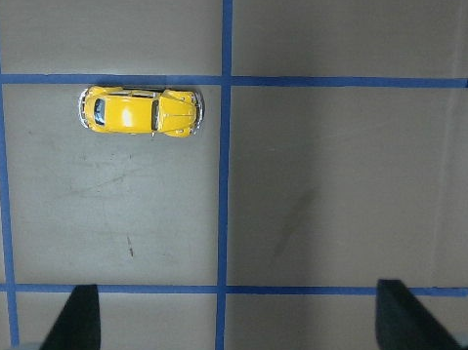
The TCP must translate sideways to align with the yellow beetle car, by 42 millimeters left.
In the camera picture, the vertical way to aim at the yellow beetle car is up.
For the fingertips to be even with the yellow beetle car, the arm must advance 296 millimeters.
